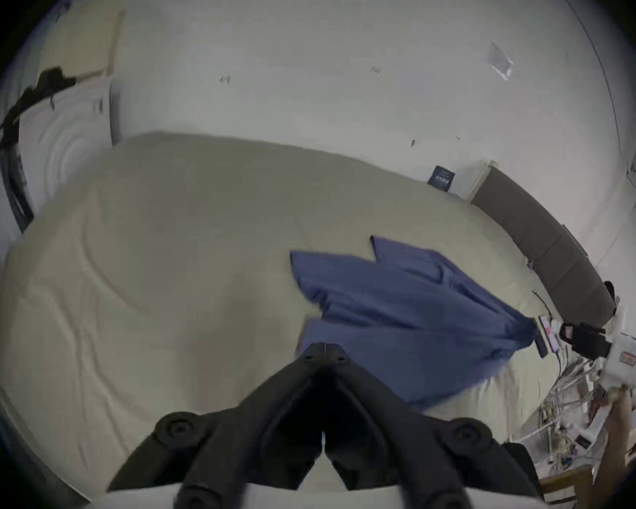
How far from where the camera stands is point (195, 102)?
68.6cm

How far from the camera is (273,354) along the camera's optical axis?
0.775 feet

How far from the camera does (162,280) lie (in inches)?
9.91

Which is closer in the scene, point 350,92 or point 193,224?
point 193,224

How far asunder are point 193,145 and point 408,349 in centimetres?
90.3

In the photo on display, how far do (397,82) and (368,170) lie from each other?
0.484 metres

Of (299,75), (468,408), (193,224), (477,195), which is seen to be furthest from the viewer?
(477,195)

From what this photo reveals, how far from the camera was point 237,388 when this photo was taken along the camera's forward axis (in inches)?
7.65

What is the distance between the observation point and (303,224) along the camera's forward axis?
16.81 inches

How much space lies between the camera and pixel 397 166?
1.040m

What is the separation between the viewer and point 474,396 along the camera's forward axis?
0.235m

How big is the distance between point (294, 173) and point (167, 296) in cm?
50.5

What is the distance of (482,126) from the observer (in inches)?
32.67

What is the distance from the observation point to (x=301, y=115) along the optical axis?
821 millimetres

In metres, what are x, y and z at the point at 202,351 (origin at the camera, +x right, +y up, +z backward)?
(-0.141, -0.115, -0.210)

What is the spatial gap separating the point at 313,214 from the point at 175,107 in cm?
93.0

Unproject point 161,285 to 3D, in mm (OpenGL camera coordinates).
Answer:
(-227, -43, -247)

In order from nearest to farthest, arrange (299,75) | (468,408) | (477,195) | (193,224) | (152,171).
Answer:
(468,408)
(193,224)
(152,171)
(299,75)
(477,195)

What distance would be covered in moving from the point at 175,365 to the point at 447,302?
43.9 cm

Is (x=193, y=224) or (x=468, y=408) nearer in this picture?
(x=468, y=408)

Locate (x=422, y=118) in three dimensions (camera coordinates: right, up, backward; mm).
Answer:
(532, 711, -839)

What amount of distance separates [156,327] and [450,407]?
1.429 ft

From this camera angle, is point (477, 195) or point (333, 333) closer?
point (333, 333)
